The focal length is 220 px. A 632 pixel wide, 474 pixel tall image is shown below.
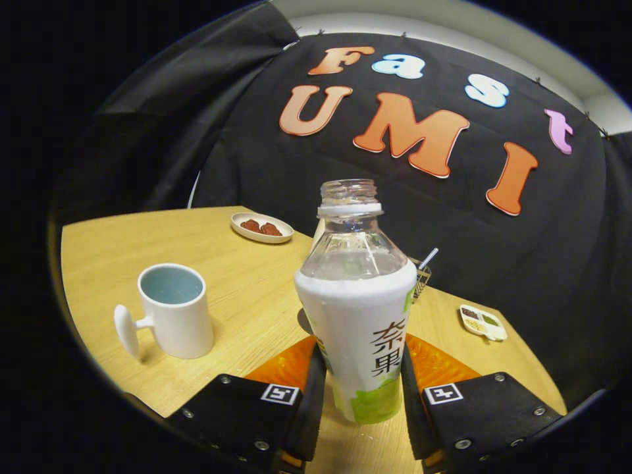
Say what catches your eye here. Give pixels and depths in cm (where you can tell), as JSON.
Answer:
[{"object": "little divided tray", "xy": [482, 321], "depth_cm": 38.0}, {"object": "bottle", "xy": [358, 309], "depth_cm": 7.8}, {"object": "wooden table", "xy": [227, 315], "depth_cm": 26.3}, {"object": "small oval dish", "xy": [262, 228], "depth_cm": 60.7}, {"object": "white cup", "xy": [175, 309]}]

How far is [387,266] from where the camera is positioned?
0.274ft

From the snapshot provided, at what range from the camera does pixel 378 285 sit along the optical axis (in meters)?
0.078

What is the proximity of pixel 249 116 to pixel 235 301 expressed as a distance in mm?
1009

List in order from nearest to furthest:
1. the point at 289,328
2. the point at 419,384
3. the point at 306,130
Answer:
the point at 419,384, the point at 289,328, the point at 306,130

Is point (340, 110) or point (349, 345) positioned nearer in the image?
point (349, 345)

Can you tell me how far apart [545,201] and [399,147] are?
61.3cm

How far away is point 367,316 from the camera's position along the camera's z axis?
0.079 m

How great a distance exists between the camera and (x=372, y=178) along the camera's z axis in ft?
2.225

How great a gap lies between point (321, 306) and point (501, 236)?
2.497 ft

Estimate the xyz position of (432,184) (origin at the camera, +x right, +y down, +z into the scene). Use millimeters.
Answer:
(366, -202, 607)

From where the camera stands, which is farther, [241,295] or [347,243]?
[241,295]

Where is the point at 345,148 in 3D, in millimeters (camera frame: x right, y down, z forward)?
(91, -362, 706)

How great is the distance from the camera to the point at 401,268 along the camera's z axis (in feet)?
0.276

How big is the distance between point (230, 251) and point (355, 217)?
41.3cm

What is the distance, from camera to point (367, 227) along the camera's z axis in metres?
0.095

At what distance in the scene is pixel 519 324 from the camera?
19.96 inches

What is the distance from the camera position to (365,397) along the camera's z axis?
3.93 inches
